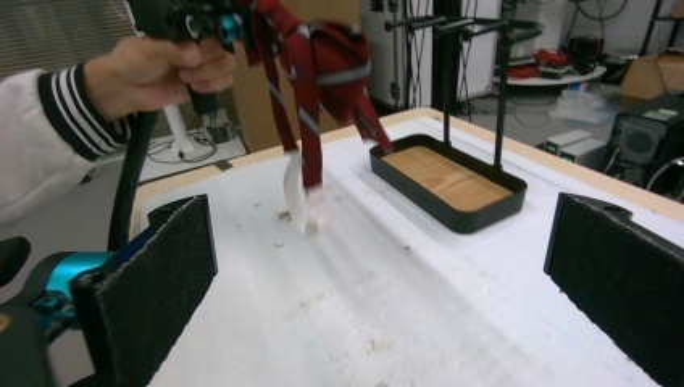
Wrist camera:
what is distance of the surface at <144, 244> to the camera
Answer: Approx. 6 centimetres
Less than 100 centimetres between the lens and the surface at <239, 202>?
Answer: Yes
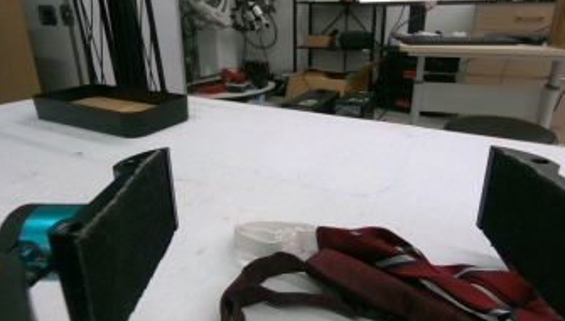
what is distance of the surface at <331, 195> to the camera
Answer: Approx. 28 centimetres
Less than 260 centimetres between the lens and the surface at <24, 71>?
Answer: Yes
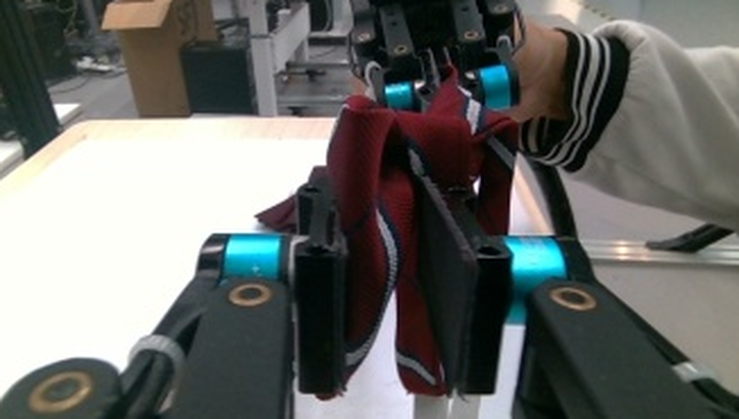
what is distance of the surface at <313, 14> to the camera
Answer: Approx. 317 centimetres
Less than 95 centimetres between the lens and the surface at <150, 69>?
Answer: No
